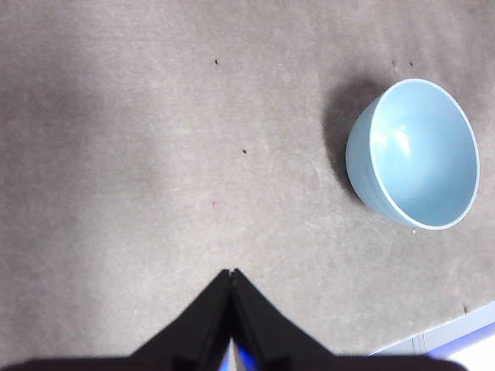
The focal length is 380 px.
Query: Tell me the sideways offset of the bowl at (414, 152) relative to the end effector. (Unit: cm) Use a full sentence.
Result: Centering the tool tip on the bowl at (414, 152) calls for a sideways translation of 17.1 cm right.
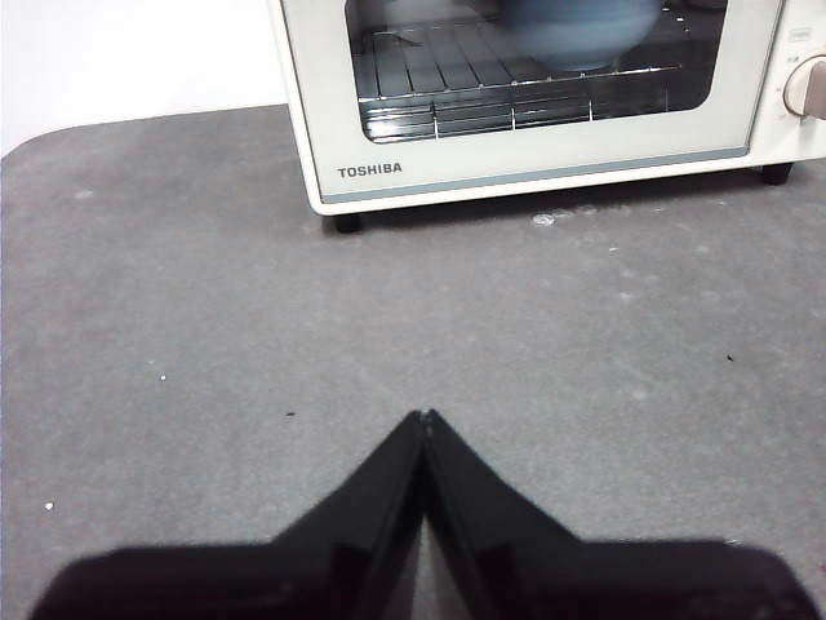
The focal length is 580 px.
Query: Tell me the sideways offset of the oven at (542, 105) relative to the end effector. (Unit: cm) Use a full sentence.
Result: Centering the tool tip on the oven at (542, 105) calls for a sideways translation of 7.6 cm right.
